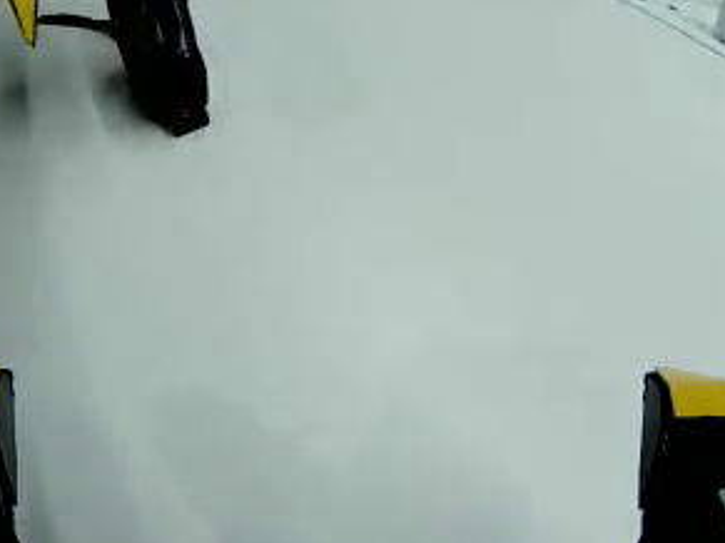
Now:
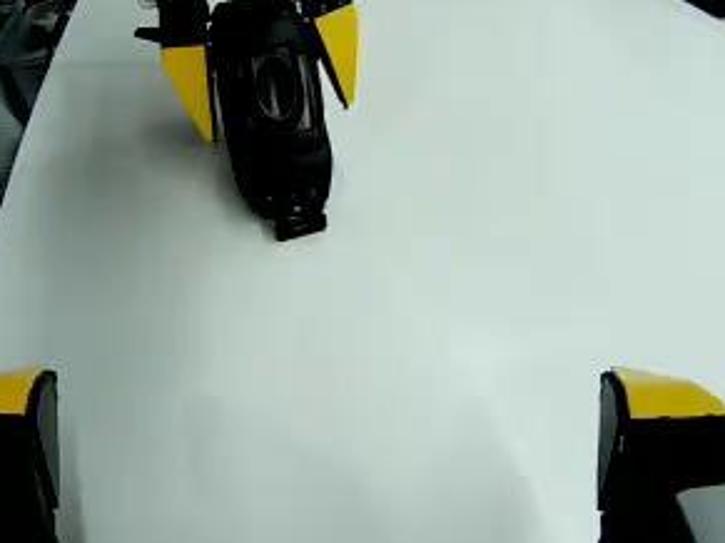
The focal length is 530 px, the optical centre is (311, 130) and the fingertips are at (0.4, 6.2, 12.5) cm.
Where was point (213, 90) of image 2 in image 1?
[115, 41]
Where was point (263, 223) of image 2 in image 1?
[162, 141]
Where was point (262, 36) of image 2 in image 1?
out of view
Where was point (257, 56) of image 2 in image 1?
[144, 3]
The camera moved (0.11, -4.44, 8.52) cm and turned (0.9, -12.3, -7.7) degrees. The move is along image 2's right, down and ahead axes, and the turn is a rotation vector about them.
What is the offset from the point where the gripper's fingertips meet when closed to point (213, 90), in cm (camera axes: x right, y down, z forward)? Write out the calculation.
Match in image 1: (115, 41)
Lens distortion: too large to triangulate
Estimated depth ~ 23.9 cm
Right of the camera = (x - centre x) * depth / focal length = (213 - 311) * 23.9 / 530 = -4.4 cm
Down from the camera = (y - centre y) * depth / focal length = (90 - 130) * 23.9 / 530 = -1.8 cm
From the fingertips = (right, down, depth) - fingertips = (-4.4, -1.8, 23.9) - (0.4, 6.2, 12.5) = (-4.8, -8.0, 11.4) cm
Is that point where the fingertips would close? no
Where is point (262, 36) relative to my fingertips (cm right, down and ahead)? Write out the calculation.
Match in image 1: out of view, so can't triangulate
Estimated depth ~ 21.7 cm
Right of the camera = (x - centre x) * depth / focal length = (262 - 311) * 21.7 / 530 = -2.0 cm
Down from the camera = (y - centre y) * depth / focal length = (36 - 130) * 21.7 / 530 = -3.8 cm
From the fingertips = (right, down, depth) - fingertips = (-2.0, -3.8, 21.7) - (0.4, 6.2, 12.5) = (-2.4, -10.0, 9.2) cm
Is that point where the fingertips would close? no
